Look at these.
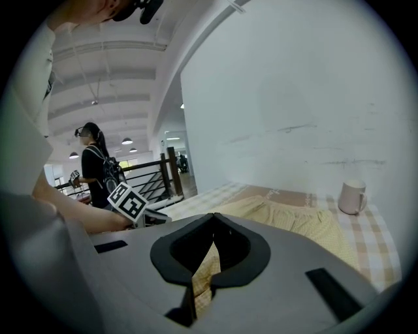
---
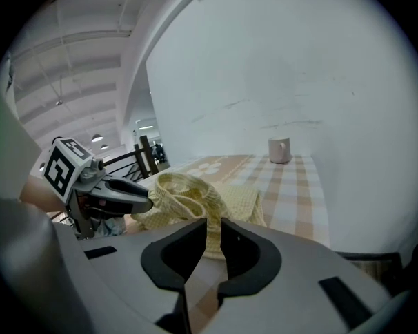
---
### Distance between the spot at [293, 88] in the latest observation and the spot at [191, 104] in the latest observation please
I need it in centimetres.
59.2 cm

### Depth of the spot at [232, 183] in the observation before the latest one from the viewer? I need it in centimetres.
66.7 cm

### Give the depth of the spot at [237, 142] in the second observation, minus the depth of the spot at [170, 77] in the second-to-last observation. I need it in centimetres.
-58.9 cm

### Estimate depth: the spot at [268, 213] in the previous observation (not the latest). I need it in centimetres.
28.6 cm

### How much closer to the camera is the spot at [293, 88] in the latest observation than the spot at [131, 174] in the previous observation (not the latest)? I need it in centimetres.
191.0 cm

